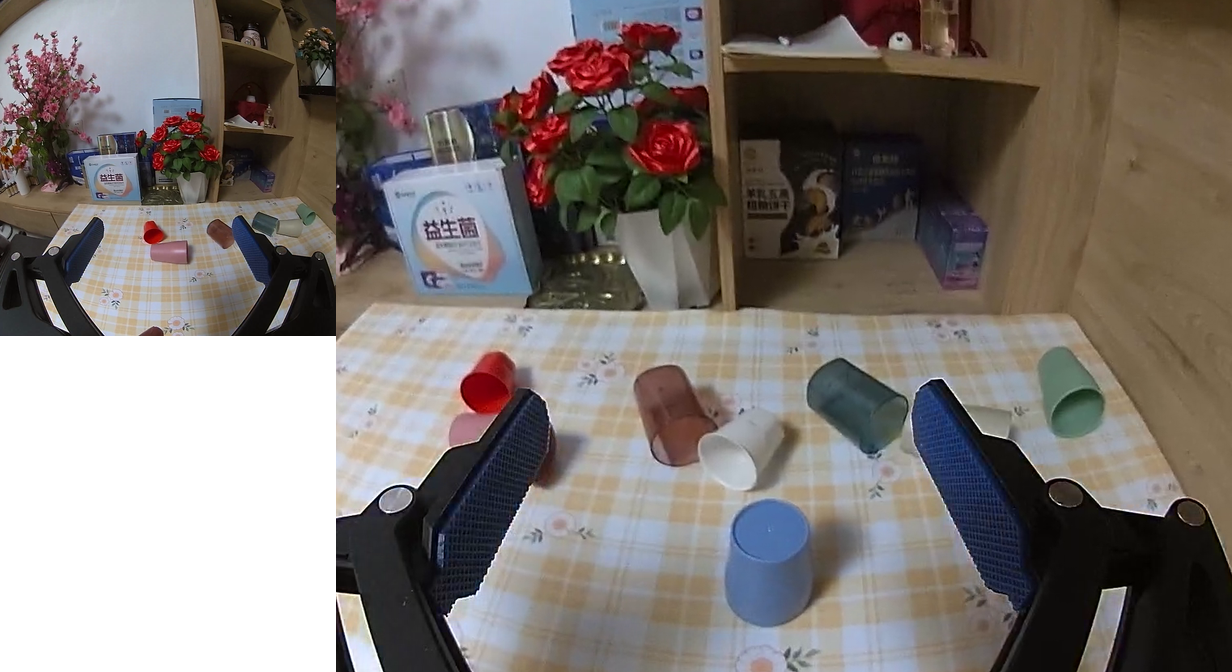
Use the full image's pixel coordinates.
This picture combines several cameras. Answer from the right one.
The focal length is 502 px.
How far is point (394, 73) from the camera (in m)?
0.945
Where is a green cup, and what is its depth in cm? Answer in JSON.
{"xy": [1069, 393], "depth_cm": 43.3}
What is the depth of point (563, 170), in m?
0.578
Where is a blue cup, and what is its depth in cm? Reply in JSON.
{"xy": [770, 562], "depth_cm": 27.6}
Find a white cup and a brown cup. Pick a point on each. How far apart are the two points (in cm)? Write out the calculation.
White cup: pixel (742, 448), depth ~ 42.4 cm
Brown cup: pixel (671, 414), depth ~ 45.5 cm
Offset across the image ~ 7.0 cm
Depth offset = 45.5 - 42.4 = 3.1 cm
Distance = sqrt(offset across the image**2 + depth offset**2) = sqrt(7.0**2 + 3.1**2) = 7.7 cm
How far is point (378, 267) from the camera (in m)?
0.987
